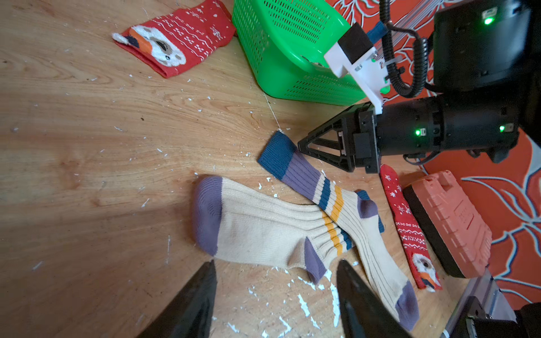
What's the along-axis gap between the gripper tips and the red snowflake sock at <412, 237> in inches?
about 8.1 inches
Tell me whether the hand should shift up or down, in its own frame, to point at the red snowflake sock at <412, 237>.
down
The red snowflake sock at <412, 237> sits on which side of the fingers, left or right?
right
